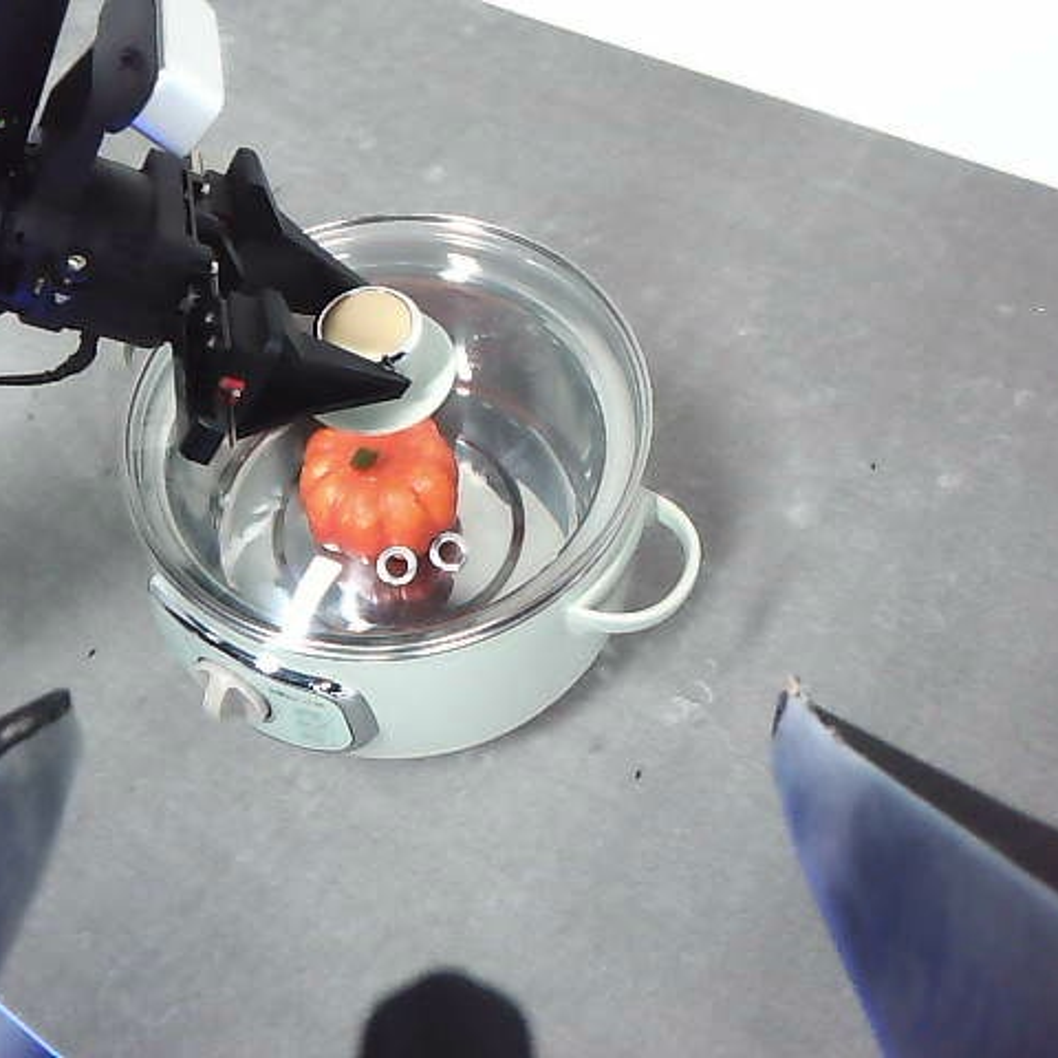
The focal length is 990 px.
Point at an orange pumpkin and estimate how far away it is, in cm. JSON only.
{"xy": [375, 494], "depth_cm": 46.8}
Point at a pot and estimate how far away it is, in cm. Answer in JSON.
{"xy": [336, 660], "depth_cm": 39.4}
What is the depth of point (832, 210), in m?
0.699
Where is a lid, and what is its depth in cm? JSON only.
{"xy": [541, 419], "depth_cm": 52.9}
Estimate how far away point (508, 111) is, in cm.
77.6
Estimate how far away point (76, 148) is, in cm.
31.3
